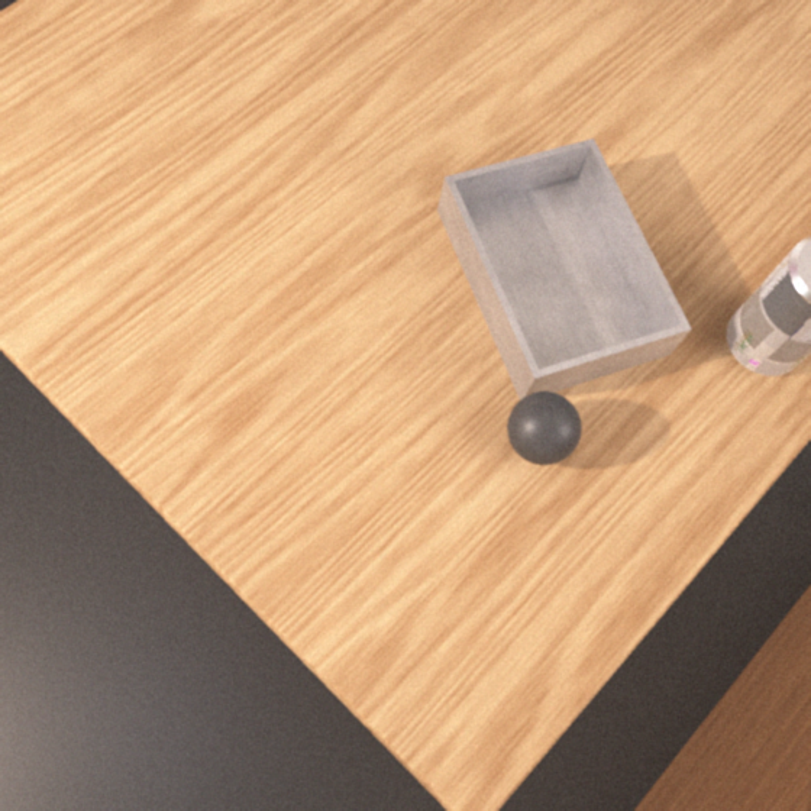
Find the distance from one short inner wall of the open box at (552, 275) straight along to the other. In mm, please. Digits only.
176
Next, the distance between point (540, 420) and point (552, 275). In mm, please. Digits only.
161
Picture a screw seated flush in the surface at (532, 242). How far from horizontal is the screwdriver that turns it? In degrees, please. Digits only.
90
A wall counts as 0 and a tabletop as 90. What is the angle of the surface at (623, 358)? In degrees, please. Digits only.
0
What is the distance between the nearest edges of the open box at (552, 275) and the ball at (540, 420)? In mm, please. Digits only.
5
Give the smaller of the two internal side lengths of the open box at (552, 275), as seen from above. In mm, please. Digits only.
124
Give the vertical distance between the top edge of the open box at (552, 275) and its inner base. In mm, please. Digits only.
43
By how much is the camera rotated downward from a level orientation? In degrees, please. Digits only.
68
